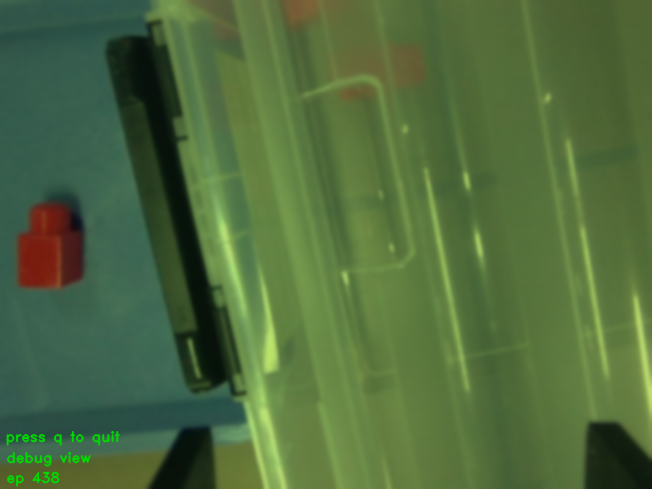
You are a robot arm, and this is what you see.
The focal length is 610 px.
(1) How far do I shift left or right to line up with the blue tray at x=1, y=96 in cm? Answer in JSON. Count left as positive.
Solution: {"left_cm": 26.3}
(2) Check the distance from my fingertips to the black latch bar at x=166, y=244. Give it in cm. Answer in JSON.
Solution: {"estimate_cm": 17.5}
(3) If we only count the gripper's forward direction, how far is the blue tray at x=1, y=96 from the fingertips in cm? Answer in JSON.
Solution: {"estimate_cm": 28.9}
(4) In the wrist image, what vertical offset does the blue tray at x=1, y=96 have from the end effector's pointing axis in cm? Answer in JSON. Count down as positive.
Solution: {"down_cm": -11.2}
